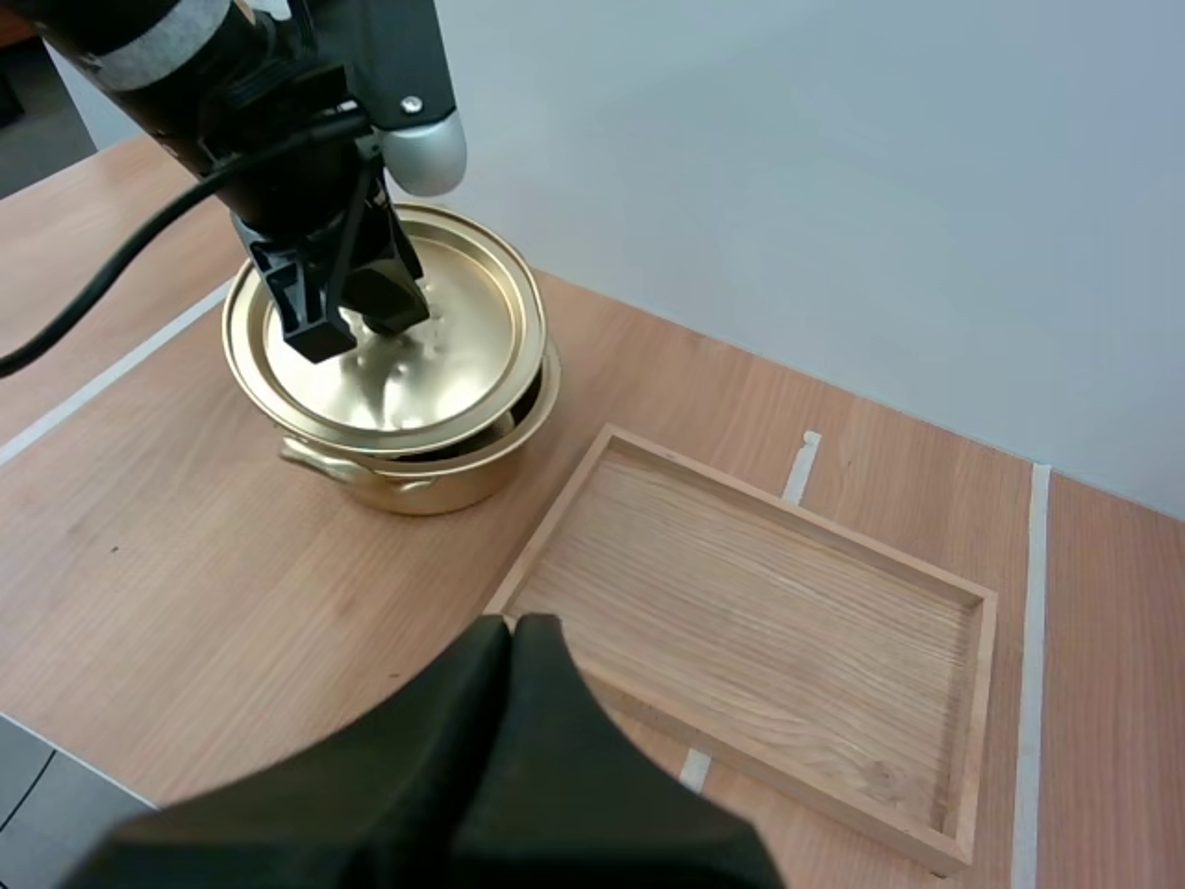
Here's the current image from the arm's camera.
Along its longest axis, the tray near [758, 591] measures 25.7 centimeters.
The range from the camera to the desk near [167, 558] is 39.8 centimeters.
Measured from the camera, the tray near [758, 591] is 42.0 centimeters away.
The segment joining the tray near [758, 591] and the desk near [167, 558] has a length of 33.6 centimeters.
